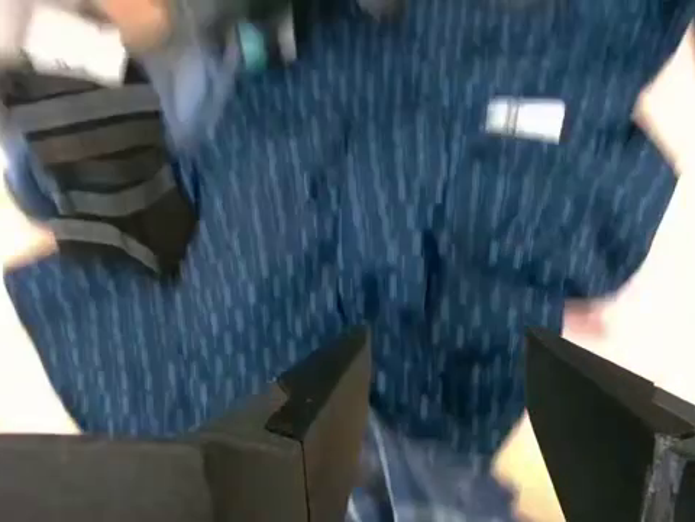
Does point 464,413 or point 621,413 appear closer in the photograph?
point 621,413

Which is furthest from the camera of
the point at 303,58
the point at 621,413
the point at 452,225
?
the point at 303,58

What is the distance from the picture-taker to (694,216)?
1.074 ft

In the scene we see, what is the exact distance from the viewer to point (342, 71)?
0.972ft

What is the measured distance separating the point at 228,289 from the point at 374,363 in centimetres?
9.8

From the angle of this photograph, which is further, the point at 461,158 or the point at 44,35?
the point at 44,35

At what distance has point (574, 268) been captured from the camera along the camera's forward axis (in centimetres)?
26.2

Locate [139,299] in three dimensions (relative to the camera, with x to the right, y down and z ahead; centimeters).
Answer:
(-13.7, 2.6, 32.3)

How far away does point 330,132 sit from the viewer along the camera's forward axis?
28.8cm

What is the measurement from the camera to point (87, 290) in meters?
0.32

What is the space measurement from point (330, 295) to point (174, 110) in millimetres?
186

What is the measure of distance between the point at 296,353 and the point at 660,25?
0.31 metres

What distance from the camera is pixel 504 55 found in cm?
29.0

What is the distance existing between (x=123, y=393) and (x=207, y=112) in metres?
0.20

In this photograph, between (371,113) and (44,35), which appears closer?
(371,113)

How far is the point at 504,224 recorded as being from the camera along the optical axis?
10.36 inches

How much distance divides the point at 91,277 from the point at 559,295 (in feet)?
0.98

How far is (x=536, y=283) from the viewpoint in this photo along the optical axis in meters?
0.26

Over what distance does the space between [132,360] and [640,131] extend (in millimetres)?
367

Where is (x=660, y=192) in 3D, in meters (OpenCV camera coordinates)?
(0.191, -0.042, 0.269)

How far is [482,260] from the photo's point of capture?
0.26 metres

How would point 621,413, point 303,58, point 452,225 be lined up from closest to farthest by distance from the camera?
point 621,413 < point 452,225 < point 303,58

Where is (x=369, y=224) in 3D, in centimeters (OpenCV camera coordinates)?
(1.3, -2.1, 26.3)
